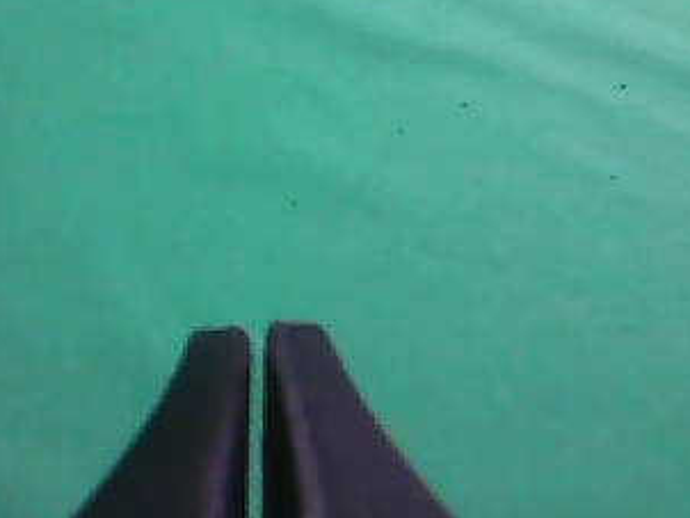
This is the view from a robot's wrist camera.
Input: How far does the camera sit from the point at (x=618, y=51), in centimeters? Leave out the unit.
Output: 37.9
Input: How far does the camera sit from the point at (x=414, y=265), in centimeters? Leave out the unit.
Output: 31.6
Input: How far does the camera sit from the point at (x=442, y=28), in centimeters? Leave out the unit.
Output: 37.8
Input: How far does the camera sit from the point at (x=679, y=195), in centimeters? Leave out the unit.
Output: 34.1
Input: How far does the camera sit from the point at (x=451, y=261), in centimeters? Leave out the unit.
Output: 31.8
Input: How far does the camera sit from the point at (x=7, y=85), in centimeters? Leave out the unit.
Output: 34.2
